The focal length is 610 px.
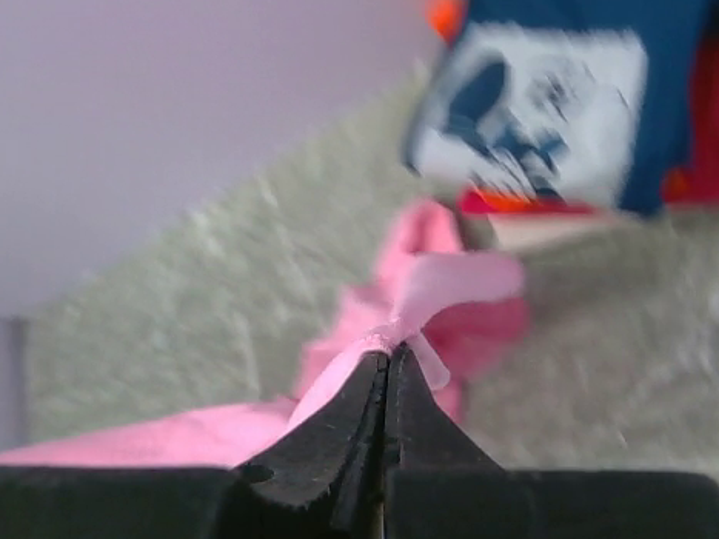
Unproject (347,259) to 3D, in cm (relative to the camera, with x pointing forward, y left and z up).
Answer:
(65.6, 1.2, 1.0)

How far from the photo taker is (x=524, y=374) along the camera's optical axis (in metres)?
0.52

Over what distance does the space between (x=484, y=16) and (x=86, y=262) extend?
26.99 inches

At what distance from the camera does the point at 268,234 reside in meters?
0.73

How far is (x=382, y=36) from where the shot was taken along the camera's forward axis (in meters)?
0.61

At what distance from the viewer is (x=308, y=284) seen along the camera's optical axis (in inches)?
26.82

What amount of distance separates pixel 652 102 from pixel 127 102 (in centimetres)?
49.9

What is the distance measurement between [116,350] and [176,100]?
1.272 ft

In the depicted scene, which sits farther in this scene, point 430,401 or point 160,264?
point 160,264

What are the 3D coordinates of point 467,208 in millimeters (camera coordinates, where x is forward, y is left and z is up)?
(550, -99, 55)

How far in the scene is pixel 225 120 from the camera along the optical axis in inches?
27.01

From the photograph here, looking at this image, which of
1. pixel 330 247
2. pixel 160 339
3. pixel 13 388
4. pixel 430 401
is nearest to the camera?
pixel 430 401

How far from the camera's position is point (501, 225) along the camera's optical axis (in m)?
0.54

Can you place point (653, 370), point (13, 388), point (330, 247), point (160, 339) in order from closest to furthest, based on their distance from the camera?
point (653, 370)
point (330, 247)
point (160, 339)
point (13, 388)

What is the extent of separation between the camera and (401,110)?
0.65m

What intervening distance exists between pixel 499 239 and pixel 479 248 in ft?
0.09

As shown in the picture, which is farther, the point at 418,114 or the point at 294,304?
the point at 294,304

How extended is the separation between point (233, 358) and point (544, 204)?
16.35 inches

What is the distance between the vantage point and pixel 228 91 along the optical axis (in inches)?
25.40

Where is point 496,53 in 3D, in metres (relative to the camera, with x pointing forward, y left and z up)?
(0.476, -0.109, 0.172)

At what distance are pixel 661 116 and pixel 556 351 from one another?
216 millimetres

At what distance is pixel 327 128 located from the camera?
711 mm

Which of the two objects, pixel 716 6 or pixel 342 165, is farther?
pixel 342 165
